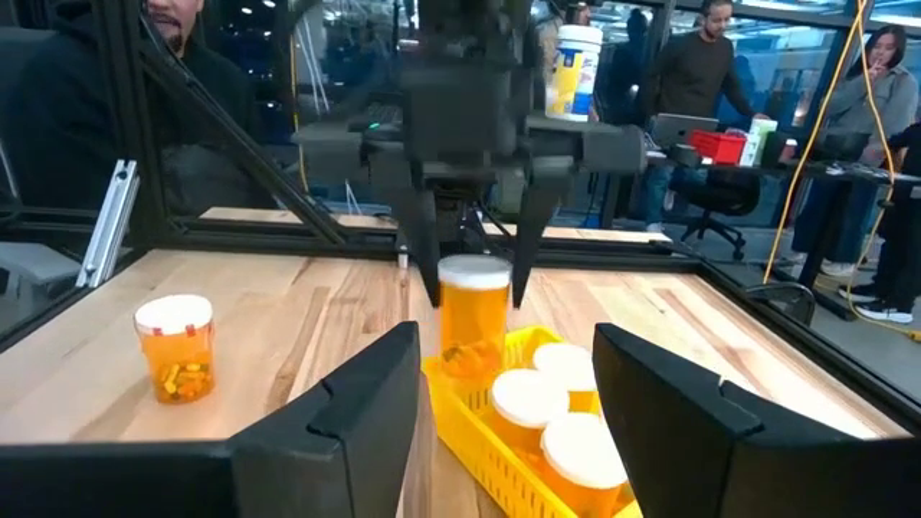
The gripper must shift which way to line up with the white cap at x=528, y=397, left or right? right
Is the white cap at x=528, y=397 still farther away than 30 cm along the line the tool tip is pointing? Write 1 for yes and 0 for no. 0
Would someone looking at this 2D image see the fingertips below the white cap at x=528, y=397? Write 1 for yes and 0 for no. 0
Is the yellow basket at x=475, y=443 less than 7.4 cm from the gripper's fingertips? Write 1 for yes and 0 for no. 0
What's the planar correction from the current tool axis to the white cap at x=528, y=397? right: 2.4 cm, down: 11.4 cm
